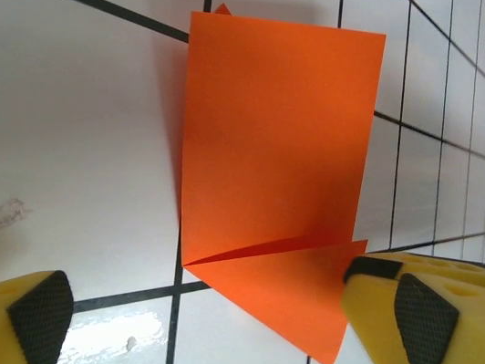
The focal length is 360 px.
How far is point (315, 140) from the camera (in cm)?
14.7
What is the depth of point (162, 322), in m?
0.140
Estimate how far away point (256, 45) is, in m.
0.129
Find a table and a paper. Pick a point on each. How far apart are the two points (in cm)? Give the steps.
Table: at (56, 119), depth ≈ 11.1 cm
Paper: at (275, 137), depth ≈ 14.2 cm
Difference across the image ≈ 7.2 cm
Depth difference = 14.2 - 11.1 = 3.1 cm
Distance = sqrt(difference across the image^2 + depth difference^2) = sqrt(7.2^2 + 3.1^2) = 7.8 cm
